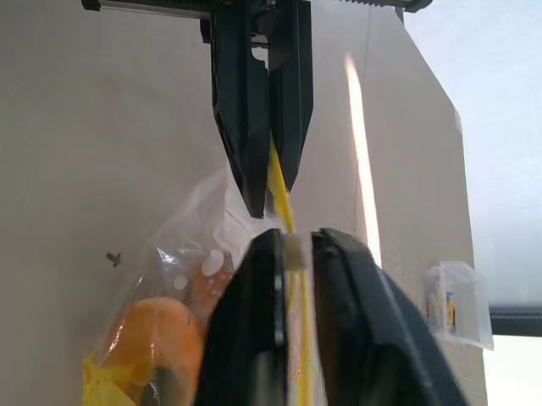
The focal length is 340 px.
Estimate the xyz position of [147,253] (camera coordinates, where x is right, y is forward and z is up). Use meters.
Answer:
(-0.069, 0.191, -0.028)

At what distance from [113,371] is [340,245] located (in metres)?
0.127

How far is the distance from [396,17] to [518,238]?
58.9 cm

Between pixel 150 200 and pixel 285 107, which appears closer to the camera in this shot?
pixel 285 107

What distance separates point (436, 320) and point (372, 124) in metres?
0.267

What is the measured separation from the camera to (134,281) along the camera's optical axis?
18.2 centimetres

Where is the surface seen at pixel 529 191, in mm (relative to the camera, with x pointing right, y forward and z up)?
(645, 807, 31)

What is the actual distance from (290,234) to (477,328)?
0.487 metres

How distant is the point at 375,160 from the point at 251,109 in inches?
13.72

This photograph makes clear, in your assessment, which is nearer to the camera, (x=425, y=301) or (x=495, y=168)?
(x=425, y=301)

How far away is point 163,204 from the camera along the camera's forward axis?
204 mm

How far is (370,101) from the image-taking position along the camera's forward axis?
45.3cm

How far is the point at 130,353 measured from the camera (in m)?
0.152

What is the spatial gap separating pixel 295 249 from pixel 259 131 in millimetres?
42

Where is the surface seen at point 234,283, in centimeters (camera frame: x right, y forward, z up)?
(-0.7, 7.2, -1.7)

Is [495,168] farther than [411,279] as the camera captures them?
Yes

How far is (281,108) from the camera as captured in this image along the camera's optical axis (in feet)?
0.374

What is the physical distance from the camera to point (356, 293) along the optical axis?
0.214ft

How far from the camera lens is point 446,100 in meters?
0.764

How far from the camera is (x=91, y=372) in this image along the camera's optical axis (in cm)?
15.0

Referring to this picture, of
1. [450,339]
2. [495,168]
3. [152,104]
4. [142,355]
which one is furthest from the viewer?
[495,168]

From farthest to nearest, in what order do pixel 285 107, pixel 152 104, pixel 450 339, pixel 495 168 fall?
pixel 495 168 > pixel 450 339 > pixel 152 104 > pixel 285 107

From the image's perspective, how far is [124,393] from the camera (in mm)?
145
